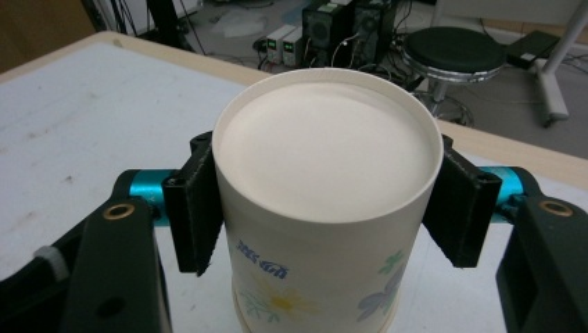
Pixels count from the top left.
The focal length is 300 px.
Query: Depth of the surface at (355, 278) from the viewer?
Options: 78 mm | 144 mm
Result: 78 mm
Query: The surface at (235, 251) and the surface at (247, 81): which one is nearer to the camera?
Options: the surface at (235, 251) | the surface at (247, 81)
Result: the surface at (235, 251)
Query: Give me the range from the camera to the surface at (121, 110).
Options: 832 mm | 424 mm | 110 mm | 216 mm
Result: 424 mm
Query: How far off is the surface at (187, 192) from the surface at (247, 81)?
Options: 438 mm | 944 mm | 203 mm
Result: 438 mm
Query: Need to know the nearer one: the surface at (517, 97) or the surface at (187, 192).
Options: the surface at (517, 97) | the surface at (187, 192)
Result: the surface at (187, 192)
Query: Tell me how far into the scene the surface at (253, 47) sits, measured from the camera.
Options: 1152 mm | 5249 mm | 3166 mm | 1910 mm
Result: 1910 mm
